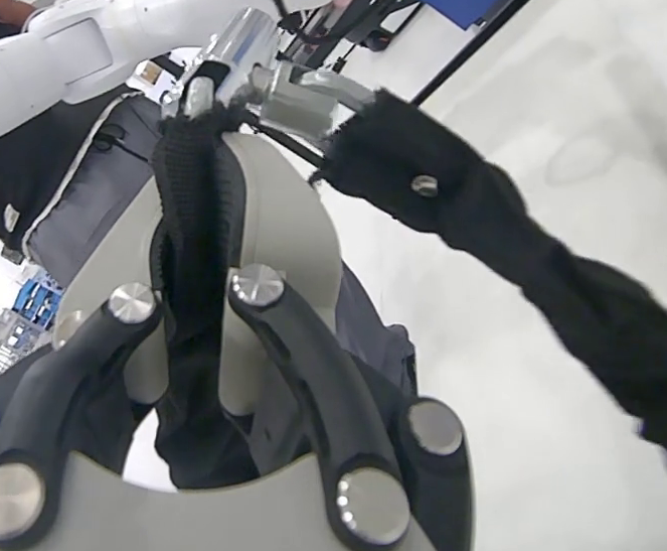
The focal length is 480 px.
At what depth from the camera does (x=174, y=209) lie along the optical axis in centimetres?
9.9

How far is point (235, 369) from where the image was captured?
0.09 m

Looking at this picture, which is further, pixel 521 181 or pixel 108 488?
pixel 521 181

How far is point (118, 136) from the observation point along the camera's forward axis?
2.484 ft

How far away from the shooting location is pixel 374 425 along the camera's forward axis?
0.242 feet

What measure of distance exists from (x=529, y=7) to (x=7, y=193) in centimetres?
81.5

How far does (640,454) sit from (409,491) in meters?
0.27

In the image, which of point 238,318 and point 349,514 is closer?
point 349,514

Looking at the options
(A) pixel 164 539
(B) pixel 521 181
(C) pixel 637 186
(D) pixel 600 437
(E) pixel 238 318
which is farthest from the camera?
(B) pixel 521 181

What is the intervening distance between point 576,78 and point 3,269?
14.591 feet

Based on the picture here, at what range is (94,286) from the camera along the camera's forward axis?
87mm

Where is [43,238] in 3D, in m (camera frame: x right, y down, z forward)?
(-0.482, -0.051, 0.734)

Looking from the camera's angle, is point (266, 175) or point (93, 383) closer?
point (93, 383)

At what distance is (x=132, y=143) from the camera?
766 mm

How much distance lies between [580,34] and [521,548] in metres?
0.43

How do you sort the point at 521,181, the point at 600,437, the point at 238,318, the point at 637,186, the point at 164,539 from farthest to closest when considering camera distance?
the point at 521,181 > the point at 637,186 > the point at 600,437 > the point at 238,318 > the point at 164,539

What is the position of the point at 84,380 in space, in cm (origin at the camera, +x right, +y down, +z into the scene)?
(-3.8, 1.7, 7.2)

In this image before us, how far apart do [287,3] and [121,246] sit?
10.80 inches

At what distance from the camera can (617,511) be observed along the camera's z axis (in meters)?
0.29

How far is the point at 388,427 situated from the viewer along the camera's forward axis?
80 mm

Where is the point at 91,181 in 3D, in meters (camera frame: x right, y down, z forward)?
(-0.406, -0.149, 0.744)

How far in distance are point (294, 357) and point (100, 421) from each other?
0.03m

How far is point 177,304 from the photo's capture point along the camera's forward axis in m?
0.11
